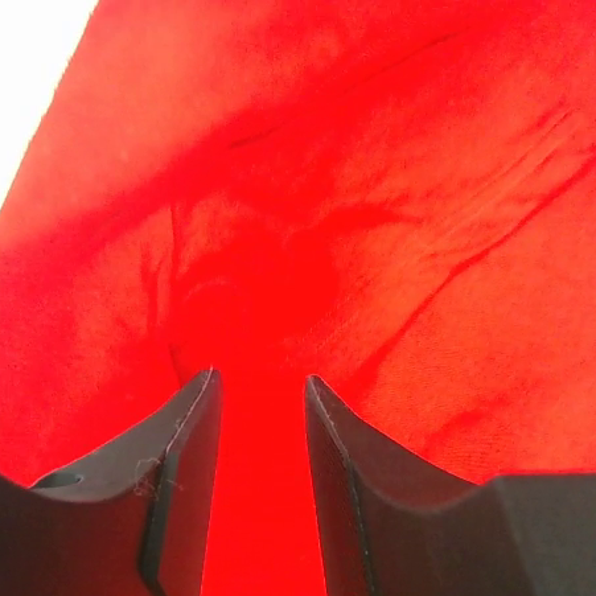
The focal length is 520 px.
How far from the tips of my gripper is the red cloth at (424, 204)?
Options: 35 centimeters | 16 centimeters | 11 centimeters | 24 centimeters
11 centimeters
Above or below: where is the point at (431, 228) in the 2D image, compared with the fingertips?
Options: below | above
above
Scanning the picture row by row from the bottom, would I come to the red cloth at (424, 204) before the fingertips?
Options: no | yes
no
